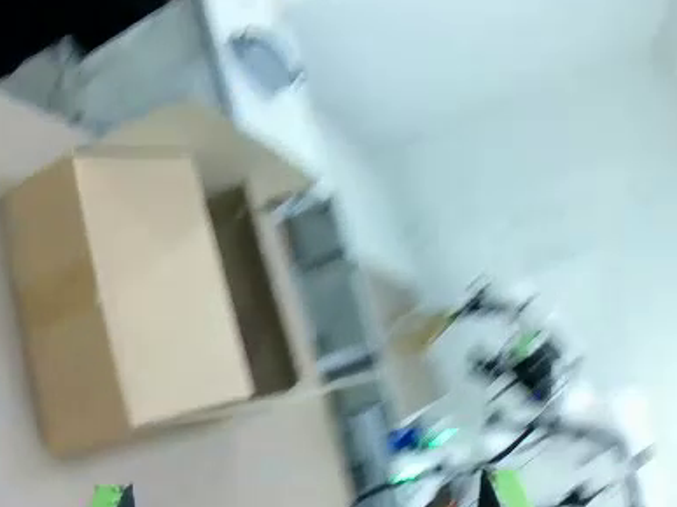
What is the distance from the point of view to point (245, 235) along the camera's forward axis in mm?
767

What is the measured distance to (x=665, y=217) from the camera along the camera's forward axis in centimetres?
280.6

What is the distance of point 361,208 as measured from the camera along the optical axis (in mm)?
2346

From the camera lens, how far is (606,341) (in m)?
2.856

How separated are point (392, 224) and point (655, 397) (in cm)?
152.7

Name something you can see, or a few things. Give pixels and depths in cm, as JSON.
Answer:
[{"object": "box", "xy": [140, 298], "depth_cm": 51.6}]

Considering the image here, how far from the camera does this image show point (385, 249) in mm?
2523

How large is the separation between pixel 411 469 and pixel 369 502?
176mm

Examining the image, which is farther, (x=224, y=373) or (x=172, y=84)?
(x=172, y=84)

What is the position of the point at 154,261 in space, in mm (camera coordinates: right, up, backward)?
(-163, -5, -545)

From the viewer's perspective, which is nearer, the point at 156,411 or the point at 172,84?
the point at 156,411

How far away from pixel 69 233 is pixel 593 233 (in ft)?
9.280

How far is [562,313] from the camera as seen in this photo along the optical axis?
115.85 inches

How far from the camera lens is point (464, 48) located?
2436mm

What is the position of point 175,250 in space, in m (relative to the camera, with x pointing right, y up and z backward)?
(-0.149, 0.004, -0.567)

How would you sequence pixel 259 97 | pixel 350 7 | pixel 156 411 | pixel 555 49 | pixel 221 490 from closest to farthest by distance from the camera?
1. pixel 156 411
2. pixel 221 490
3. pixel 259 97
4. pixel 350 7
5. pixel 555 49

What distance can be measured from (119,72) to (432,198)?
1658mm

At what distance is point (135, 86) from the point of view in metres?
2.225
